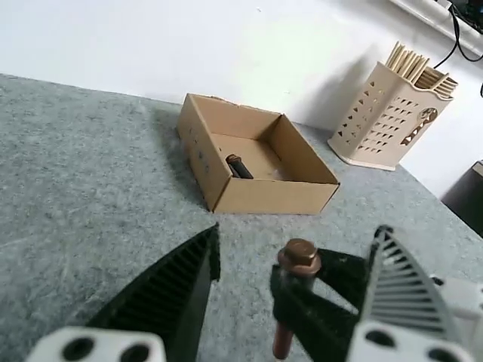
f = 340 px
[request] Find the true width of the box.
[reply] 16.4 cm
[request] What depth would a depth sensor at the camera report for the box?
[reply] 31.6 cm
